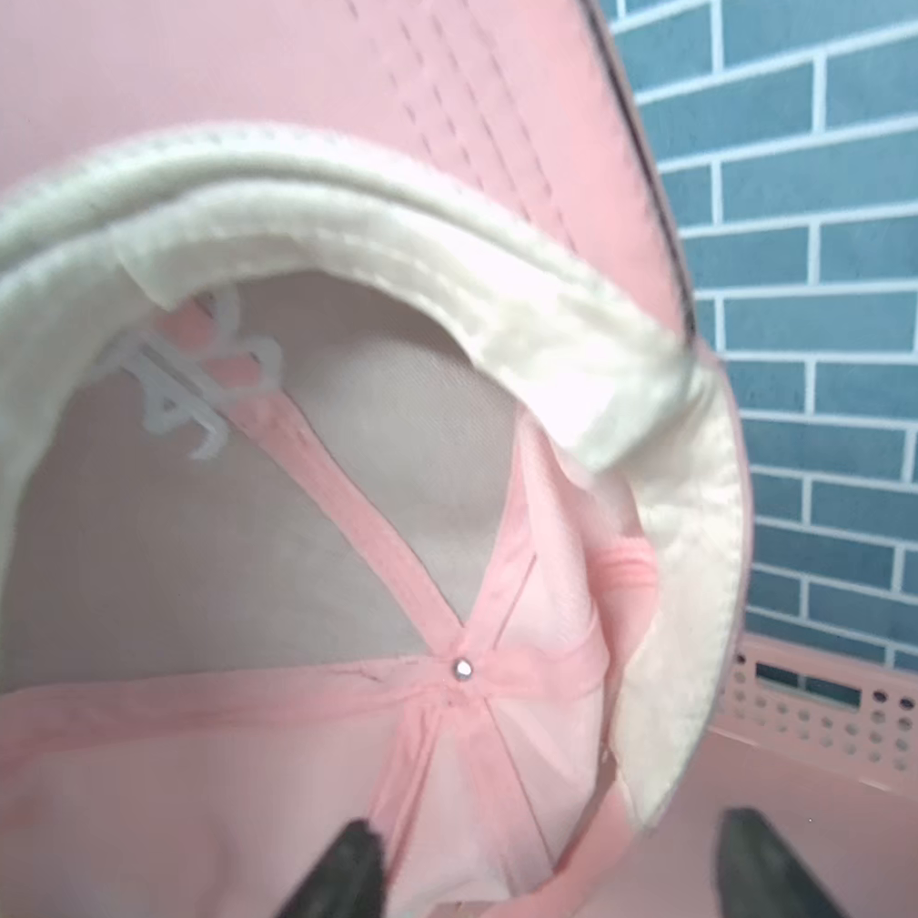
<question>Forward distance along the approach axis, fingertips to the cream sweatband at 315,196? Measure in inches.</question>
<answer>about 1.5 inches</answer>
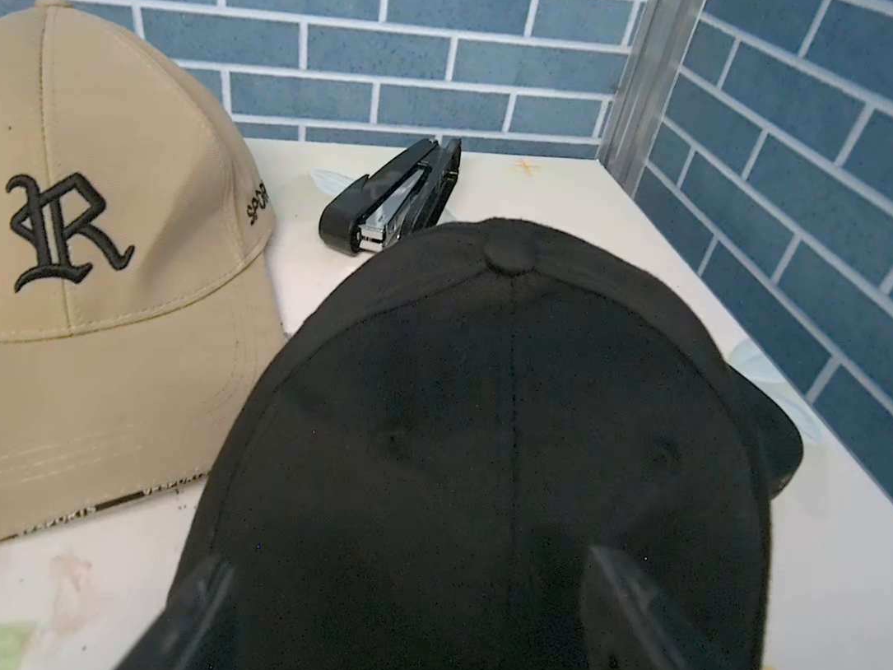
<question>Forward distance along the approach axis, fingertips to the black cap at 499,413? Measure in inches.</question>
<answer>about 1.4 inches</answer>
